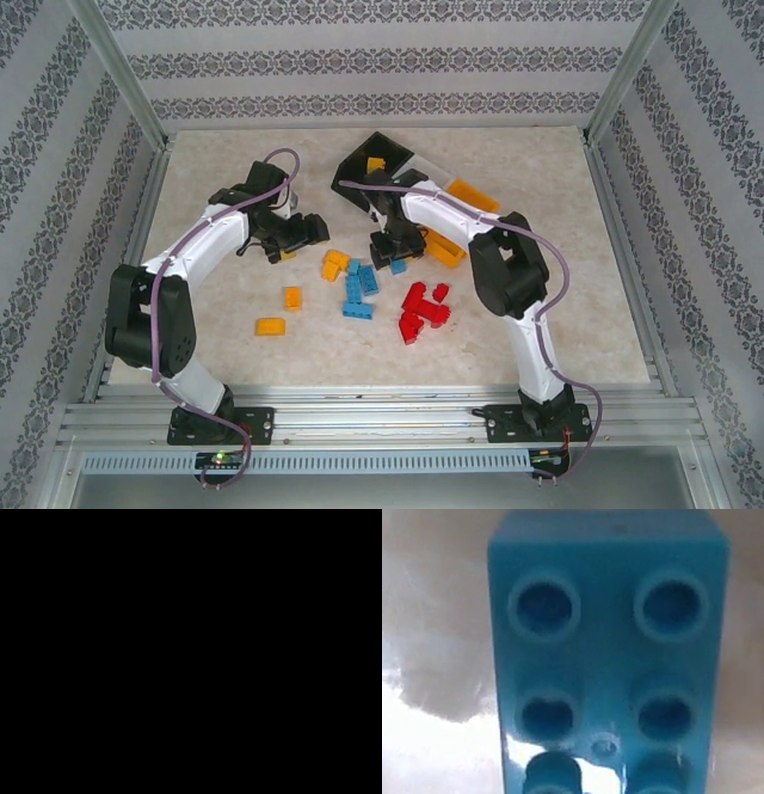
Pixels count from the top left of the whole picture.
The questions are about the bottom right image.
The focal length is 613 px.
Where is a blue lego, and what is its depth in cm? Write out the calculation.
Pixel: (607, 703)
Opposite edges: (497, 707), (713, 707)
Size in the image = 713 - 497 = 216 px
Real size ~ 3.1 cm
Distance from the camera = focal length * real size / size in the image = 613 * 3.1 / 216 = 8.8 cm
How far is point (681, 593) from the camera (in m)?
0.081
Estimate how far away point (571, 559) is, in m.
0.079
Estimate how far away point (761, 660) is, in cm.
10.4
